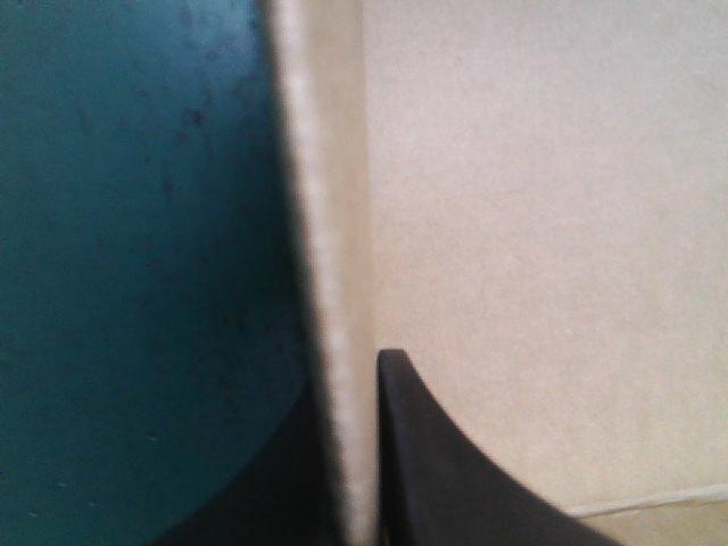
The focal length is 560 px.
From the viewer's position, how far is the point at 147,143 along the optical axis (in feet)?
0.461

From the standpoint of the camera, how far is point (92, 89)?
0.445 ft

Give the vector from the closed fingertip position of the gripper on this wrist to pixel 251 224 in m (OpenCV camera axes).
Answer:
(-0.030, -0.037, 0.030)

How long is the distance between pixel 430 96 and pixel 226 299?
0.077m

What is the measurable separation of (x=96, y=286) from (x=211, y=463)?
0.063 metres

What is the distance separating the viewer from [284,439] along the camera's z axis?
8.3cm

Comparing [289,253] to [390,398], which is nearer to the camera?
[390,398]

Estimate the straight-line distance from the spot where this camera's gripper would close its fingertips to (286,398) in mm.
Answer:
53

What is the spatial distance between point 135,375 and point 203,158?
65mm

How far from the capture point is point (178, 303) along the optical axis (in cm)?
15.4

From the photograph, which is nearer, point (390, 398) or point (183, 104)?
point (390, 398)

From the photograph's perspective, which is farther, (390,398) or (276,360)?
(276,360)

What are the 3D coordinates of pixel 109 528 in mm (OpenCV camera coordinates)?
(-76, 86, 173)

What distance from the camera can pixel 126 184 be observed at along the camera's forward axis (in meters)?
0.143

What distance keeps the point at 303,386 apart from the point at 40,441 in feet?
0.249

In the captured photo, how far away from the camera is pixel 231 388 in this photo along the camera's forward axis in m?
0.163

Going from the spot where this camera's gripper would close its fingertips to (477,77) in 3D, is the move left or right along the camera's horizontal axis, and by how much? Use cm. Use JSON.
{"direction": "right", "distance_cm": 2.8}

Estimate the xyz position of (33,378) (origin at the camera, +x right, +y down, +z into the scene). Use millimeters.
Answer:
(-89, 37, 156)

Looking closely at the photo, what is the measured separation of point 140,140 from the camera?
0.140m

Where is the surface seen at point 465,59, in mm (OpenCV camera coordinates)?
(27, -47, 142)

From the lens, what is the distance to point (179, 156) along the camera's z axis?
0.467 feet

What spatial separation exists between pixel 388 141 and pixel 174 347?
3.22 inches

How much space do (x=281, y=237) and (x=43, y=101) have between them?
65 mm

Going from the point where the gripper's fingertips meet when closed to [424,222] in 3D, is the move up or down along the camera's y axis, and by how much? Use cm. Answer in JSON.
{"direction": "up", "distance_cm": 3.8}

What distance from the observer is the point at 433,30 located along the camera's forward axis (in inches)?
5.47
